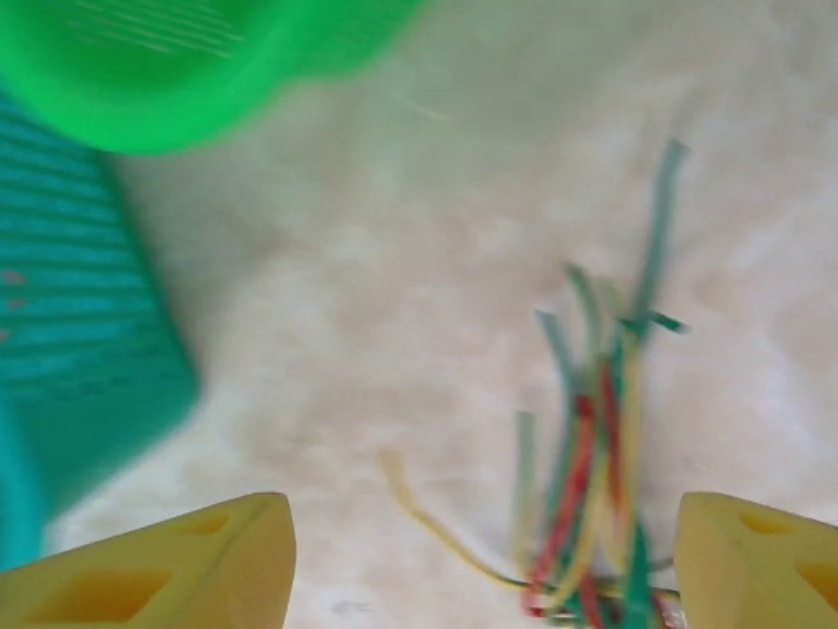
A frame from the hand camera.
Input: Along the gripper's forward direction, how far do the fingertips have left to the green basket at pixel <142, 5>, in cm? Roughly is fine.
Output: around 16 centimeters
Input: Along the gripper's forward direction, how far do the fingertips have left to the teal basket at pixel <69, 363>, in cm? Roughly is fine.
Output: around 12 centimeters
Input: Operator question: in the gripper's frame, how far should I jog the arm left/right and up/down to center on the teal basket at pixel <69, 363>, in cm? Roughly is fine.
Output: left by 14 centimeters; down by 5 centimeters
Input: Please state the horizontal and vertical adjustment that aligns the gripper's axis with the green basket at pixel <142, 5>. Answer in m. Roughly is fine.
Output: left by 0.11 meters; up by 0.06 meters
